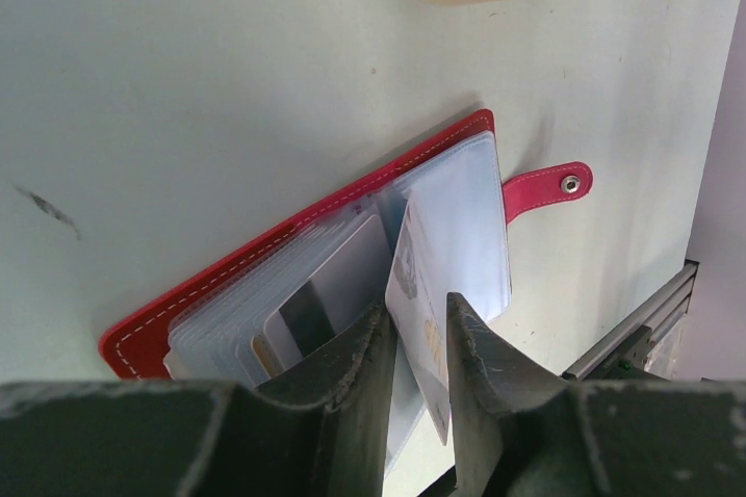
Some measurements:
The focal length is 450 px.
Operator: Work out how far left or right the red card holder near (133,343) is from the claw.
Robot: 6.9 centimeters left
